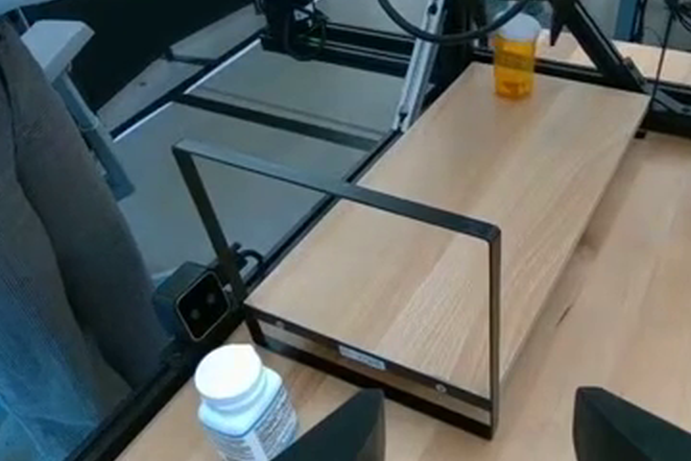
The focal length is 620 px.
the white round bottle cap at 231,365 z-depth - 36.8cm
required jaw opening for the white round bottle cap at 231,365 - 3.8cm
